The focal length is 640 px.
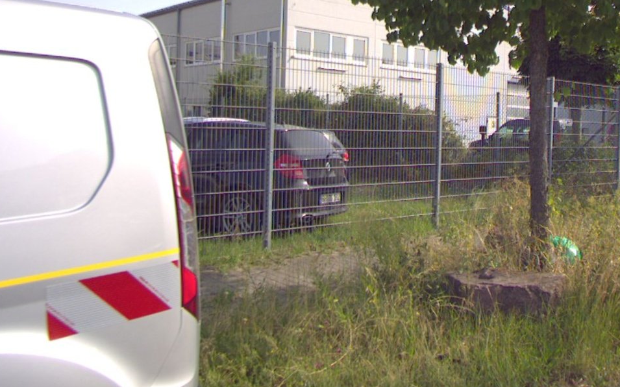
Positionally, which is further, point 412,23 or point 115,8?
point 412,23

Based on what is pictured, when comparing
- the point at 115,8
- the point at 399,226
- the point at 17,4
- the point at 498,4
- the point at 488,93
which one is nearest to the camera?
the point at 17,4

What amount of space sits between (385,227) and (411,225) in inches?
12.3

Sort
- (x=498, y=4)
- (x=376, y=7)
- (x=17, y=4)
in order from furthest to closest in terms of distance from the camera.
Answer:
(x=376, y=7), (x=498, y=4), (x=17, y=4)

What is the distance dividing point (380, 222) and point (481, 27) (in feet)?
14.8

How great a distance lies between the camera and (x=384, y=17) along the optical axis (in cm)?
500

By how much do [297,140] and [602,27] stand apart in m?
3.68

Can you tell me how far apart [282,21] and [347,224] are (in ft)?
62.4

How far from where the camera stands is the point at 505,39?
215 inches

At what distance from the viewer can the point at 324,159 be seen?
7.40m

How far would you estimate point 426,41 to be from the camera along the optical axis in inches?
190

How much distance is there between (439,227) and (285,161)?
7.94ft

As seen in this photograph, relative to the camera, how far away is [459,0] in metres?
4.34

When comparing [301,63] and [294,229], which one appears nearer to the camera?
[294,229]

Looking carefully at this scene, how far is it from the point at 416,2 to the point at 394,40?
2.35 ft

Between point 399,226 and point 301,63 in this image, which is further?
point 301,63

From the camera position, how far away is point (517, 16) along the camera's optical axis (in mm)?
4766

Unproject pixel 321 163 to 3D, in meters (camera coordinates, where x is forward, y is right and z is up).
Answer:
(7.30, 0.15, 0.34)

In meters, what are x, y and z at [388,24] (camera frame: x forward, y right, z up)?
(5.68, 0.72, 1.47)

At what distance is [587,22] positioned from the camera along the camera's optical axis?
464 centimetres

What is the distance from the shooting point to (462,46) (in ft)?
18.7

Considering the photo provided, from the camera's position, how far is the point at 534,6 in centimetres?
465

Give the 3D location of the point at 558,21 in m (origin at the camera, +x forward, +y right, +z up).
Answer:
(4.68, 1.90, 1.25)
